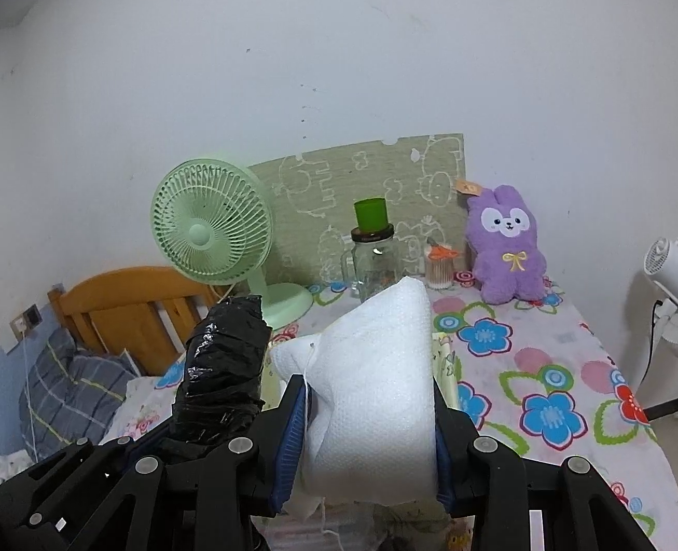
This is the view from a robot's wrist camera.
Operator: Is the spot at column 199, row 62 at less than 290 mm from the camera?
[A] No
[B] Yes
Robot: A
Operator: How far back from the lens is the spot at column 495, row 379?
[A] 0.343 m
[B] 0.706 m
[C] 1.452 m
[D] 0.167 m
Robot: A
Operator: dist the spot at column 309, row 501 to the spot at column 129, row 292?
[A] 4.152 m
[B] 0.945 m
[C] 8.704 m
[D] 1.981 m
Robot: B
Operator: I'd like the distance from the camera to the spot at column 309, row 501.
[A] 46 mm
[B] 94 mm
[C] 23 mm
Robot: B
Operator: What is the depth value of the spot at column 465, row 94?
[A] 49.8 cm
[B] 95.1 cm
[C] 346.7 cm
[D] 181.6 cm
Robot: A
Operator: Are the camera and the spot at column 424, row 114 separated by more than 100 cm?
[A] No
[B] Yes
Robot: A
